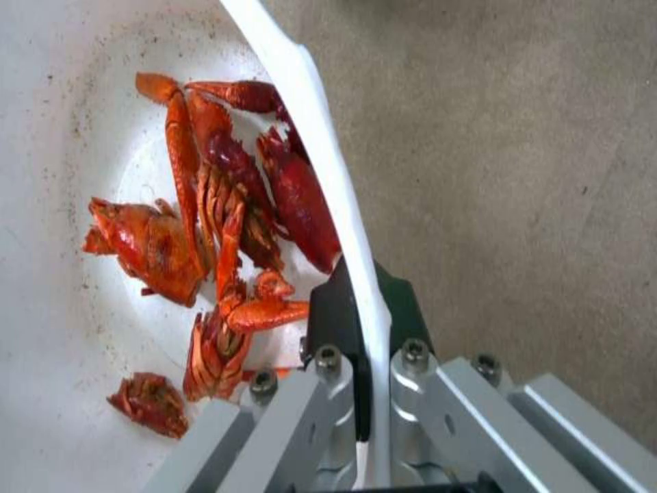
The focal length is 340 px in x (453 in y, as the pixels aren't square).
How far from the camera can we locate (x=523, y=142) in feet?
1.965

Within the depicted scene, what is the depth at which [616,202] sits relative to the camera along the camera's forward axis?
0.552 meters

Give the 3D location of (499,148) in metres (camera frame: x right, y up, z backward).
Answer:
(0.319, 0.137, -0.618)

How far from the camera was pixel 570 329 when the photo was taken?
23.78 inches

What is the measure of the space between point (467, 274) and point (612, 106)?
12.19 inches

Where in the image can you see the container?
[321,137]

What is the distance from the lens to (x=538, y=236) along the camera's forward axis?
600 millimetres

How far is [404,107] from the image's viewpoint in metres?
0.694

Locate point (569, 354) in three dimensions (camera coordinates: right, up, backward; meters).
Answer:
(0.445, -0.149, -0.612)

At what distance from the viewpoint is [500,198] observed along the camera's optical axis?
62.4 cm

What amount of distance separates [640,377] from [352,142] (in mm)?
623

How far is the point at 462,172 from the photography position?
2.141 feet

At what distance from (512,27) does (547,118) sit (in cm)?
13.9

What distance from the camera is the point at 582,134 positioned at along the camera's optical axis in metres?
0.559

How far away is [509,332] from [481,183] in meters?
0.223
